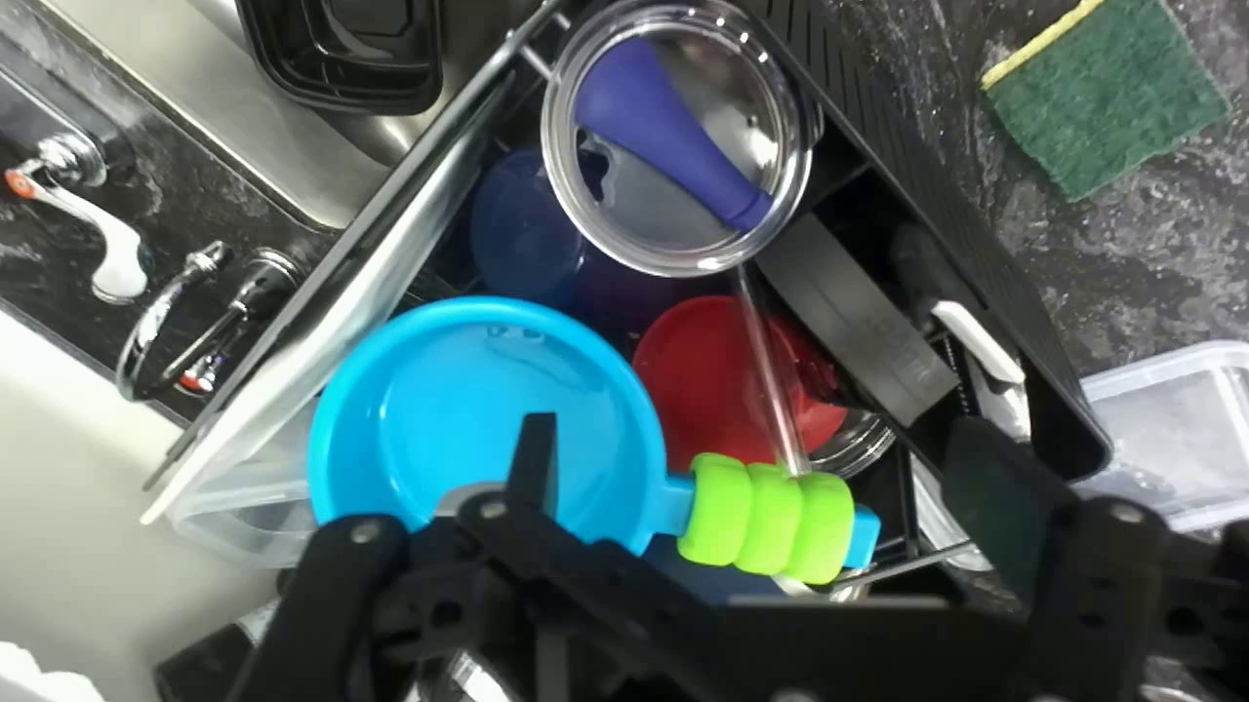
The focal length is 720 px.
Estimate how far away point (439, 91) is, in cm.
52.4
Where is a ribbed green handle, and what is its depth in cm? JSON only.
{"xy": [766, 522], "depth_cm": 23.6}
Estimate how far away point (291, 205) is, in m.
0.50
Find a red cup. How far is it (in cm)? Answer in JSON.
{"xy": [712, 380], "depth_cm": 30.2}
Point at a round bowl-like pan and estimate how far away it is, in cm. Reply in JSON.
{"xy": [439, 390], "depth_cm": 27.1}
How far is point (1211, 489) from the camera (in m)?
0.48
